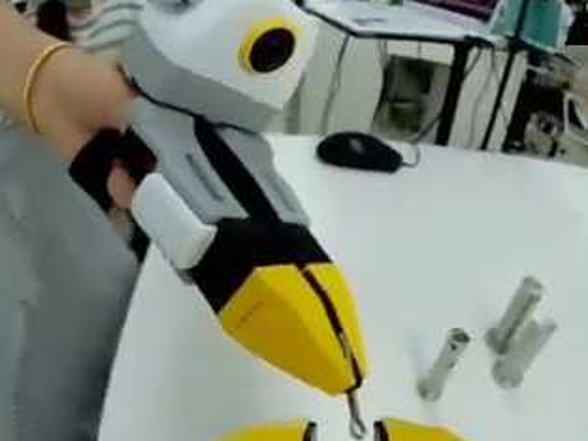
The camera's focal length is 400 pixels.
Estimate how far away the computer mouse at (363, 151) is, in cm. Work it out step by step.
Real size ≈ 10.7 cm
Edges: (319, 146), (401, 156)
Size in pixels = √((401 - 319)² + (156 - 146)²) = 83 px
Distance = focal length · real size / size in pixels = 400 · 10.7 / 83 = 51.6 cm
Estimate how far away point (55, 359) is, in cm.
22.0
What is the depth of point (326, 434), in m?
0.228
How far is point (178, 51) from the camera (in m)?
0.129
